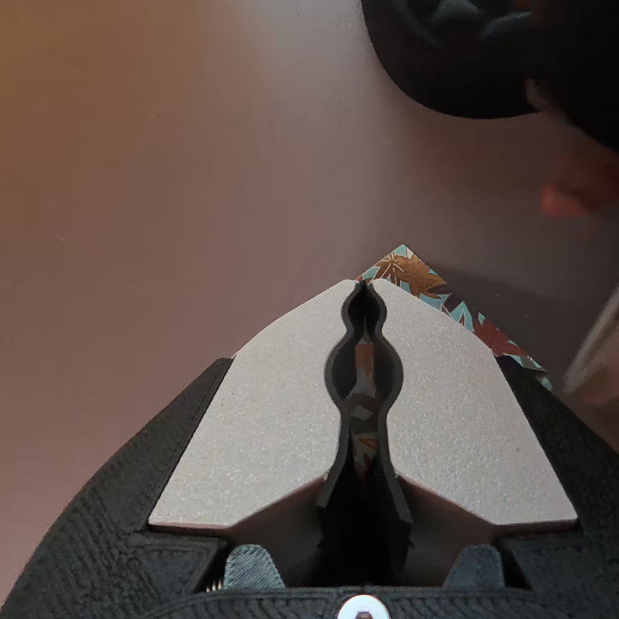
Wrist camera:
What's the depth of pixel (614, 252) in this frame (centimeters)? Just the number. 12.7
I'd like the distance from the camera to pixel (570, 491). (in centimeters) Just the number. 6.2
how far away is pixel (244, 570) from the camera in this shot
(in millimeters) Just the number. 58
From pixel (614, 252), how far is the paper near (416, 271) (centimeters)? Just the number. 6.3
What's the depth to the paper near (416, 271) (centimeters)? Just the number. 14.0
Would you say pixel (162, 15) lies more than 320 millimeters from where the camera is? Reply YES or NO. NO
